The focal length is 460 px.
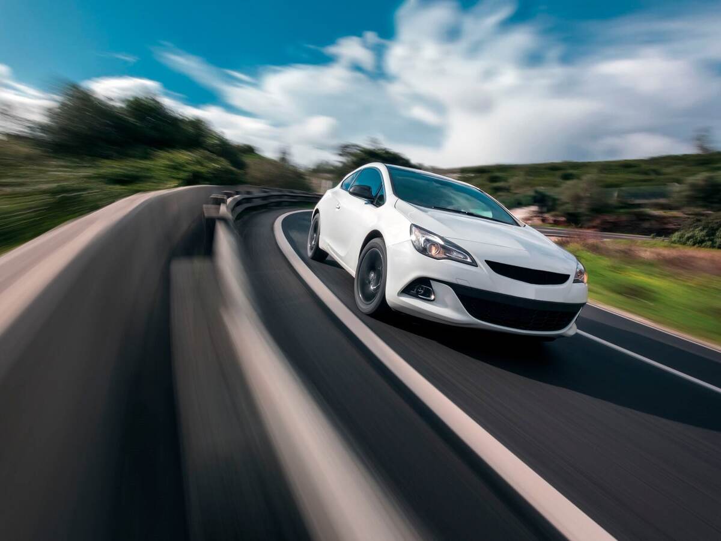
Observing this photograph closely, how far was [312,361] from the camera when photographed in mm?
3191

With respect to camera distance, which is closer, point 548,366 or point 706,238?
point 548,366

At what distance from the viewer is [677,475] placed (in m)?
2.51

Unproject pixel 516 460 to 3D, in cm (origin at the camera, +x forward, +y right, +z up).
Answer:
(235, 80, -98)

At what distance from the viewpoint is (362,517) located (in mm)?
1095

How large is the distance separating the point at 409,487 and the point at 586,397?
206 centimetres

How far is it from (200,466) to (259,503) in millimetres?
310

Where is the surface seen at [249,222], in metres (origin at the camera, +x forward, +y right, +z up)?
(10.80, -2.64, 1.13)

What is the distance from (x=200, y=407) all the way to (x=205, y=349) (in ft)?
1.90

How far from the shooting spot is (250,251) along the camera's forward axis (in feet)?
22.8

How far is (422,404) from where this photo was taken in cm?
277

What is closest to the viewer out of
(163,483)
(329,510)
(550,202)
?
(329,510)

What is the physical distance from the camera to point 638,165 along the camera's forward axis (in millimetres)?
72625

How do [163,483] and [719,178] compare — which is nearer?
[163,483]

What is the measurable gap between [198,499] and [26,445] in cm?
59

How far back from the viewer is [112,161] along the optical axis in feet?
49.3

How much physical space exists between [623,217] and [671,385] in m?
41.0

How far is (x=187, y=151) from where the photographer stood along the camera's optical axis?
70.5 ft

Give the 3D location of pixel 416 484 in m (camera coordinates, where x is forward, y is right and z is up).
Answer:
(2.00, 0.24, -0.94)

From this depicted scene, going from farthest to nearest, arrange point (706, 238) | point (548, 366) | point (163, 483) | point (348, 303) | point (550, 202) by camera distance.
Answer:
point (550, 202) → point (706, 238) → point (348, 303) → point (548, 366) → point (163, 483)

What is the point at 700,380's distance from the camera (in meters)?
4.22

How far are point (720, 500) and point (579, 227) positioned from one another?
133 feet
